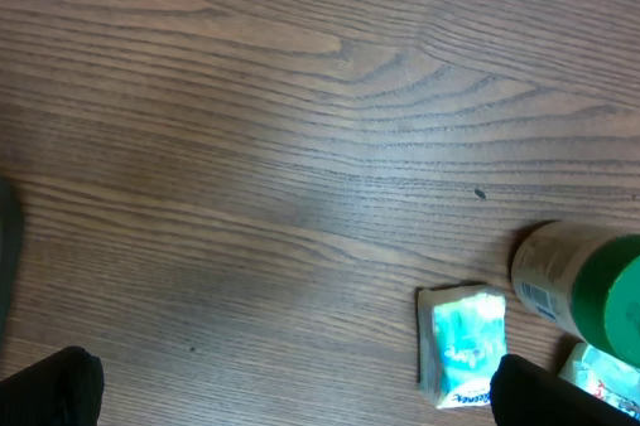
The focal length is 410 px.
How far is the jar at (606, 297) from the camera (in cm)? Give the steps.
Real span ≈ 6.3 cm
Edges: (597, 346), (621, 229)
Span in pixels = √((621 − 597)² + (346 − 229)²) = 119 px
Distance from the camera = focal length × real span / span in pixels = 410 × 6.3 / 119 = 21.7 cm
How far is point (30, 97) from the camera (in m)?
0.253
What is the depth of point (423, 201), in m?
0.270
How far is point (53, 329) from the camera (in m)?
0.274
